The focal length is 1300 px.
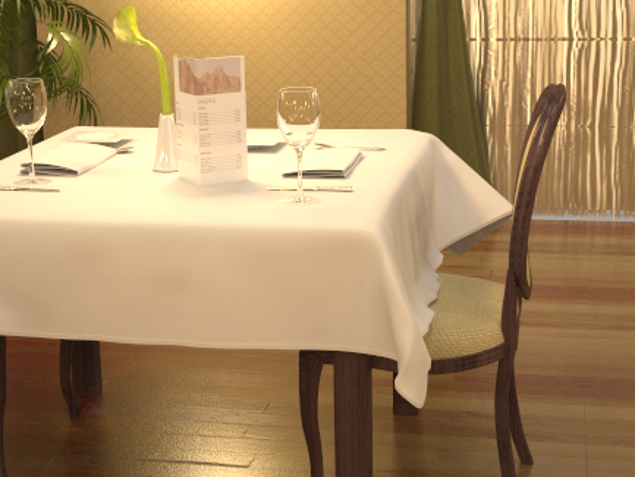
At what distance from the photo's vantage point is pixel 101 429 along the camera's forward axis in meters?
3.46

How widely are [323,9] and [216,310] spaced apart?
3.20 meters

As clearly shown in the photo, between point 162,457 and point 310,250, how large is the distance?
1.06 meters

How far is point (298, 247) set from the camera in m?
2.45

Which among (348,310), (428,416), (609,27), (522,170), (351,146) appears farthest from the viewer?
(609,27)

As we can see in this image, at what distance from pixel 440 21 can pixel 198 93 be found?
9.38 feet

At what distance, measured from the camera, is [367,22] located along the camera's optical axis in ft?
18.0

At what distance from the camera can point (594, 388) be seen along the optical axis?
3.70 metres

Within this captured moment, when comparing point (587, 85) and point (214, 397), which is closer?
point (214, 397)

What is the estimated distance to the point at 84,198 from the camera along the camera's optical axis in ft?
8.88

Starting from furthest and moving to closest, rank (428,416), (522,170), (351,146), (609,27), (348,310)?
(609,27)
(428,416)
(351,146)
(522,170)
(348,310)

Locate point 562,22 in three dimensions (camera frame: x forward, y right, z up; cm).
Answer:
(552, 104, 91)

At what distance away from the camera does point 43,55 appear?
17.4ft

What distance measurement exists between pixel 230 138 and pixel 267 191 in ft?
0.55

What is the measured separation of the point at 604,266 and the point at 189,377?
1853 millimetres

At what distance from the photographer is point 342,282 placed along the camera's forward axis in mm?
2461

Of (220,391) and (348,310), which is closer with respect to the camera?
(348,310)

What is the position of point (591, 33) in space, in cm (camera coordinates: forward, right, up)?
(550, 115, 87)

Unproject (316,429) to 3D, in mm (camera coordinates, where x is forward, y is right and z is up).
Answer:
(2822, -4, -411)

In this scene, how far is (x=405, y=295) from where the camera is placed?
243cm

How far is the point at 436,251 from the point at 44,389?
4.22ft

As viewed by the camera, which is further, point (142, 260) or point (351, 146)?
point (351, 146)

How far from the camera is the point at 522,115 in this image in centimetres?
563
